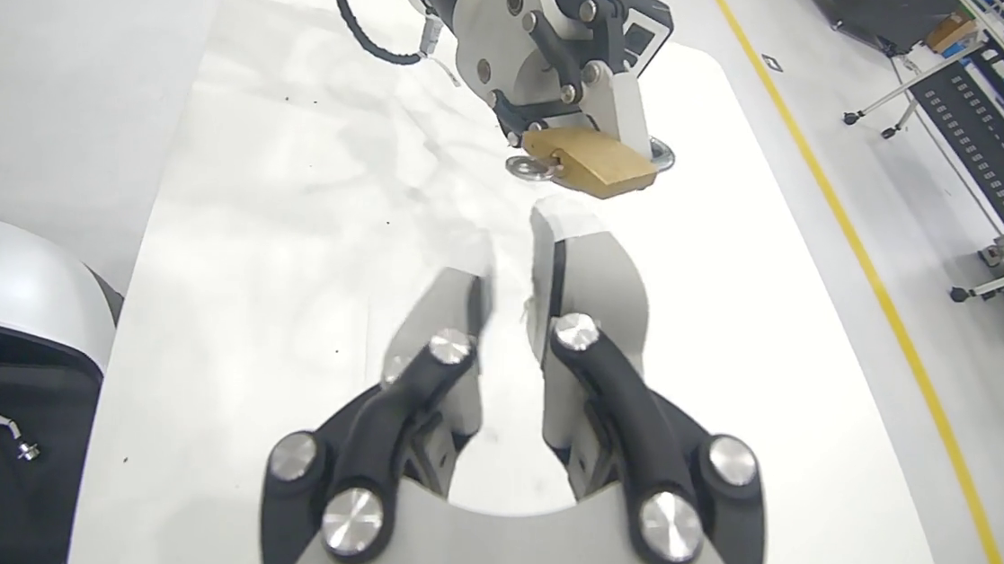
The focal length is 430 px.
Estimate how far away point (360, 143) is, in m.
0.34
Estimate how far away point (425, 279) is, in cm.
30.0
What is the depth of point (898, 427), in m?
1.31
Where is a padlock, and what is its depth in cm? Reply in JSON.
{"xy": [587, 163], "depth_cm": 16.0}
